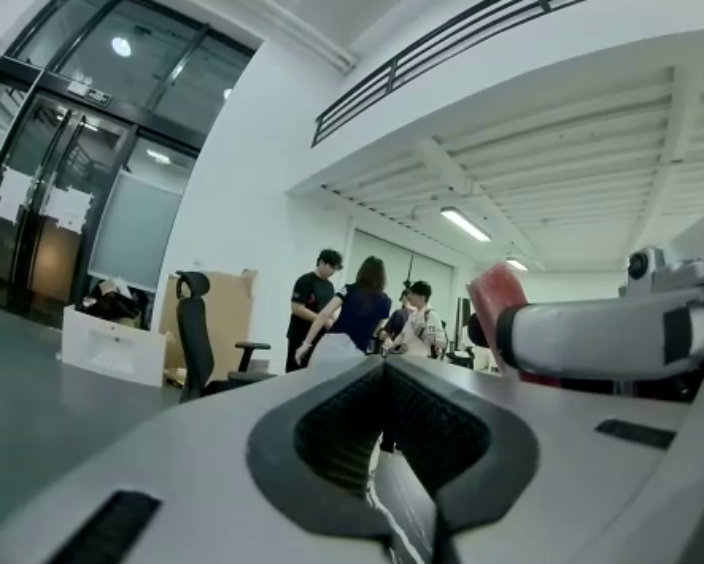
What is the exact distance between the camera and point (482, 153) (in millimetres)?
1797

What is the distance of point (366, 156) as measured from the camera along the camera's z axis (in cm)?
193.4

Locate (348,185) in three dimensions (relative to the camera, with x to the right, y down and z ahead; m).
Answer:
(-0.064, -1.354, 3.180)

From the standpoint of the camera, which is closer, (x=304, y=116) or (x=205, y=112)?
(x=205, y=112)

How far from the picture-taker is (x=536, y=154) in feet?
5.181

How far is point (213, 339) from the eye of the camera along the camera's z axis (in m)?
2.782

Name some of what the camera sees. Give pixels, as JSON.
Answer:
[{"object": "meat", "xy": [496, 294]}]

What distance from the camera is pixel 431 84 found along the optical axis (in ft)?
4.073

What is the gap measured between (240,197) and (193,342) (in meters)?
2.187

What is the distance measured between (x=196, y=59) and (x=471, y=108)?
13.125 ft

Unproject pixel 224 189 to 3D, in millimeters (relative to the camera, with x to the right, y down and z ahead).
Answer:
(-1613, -1092, 2703)

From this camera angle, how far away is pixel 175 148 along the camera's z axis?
2.523 m

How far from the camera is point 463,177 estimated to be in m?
2.129

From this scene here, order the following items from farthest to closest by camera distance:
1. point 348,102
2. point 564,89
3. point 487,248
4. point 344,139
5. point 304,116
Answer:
point 487,248, point 304,116, point 348,102, point 344,139, point 564,89

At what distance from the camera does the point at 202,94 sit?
2.537 meters

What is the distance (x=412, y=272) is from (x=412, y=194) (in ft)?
7.702

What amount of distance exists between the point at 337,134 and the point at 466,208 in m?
2.033
